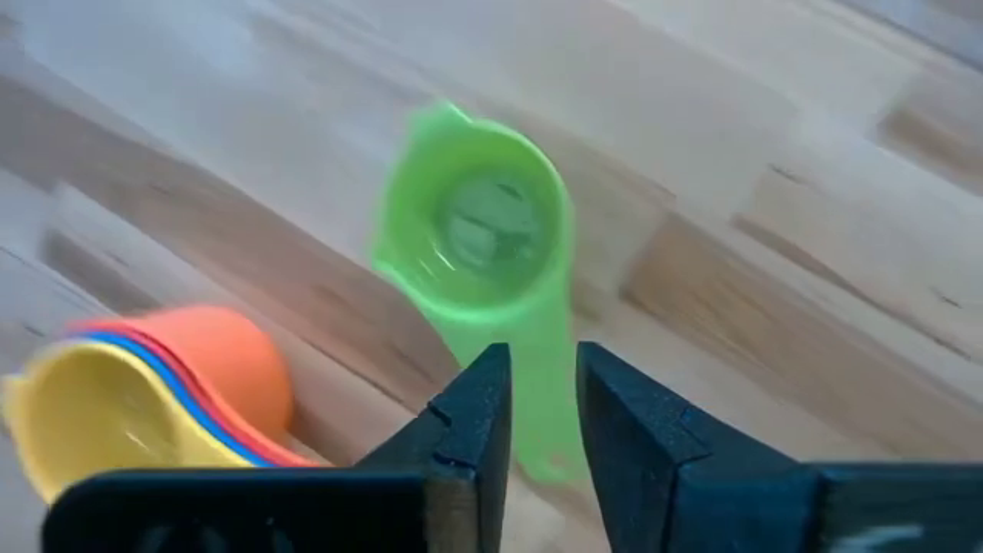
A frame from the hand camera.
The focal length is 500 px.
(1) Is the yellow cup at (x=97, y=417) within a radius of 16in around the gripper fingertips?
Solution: yes
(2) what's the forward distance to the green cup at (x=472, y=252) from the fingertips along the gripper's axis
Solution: Looks like 89mm.
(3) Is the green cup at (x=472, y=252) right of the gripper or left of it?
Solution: Left, that's it.
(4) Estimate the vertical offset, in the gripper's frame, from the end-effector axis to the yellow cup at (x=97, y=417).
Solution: Shift 60mm down.
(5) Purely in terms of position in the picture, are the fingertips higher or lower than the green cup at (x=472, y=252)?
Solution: In the picture, the fingertips appear lower than the green cup at (x=472, y=252).
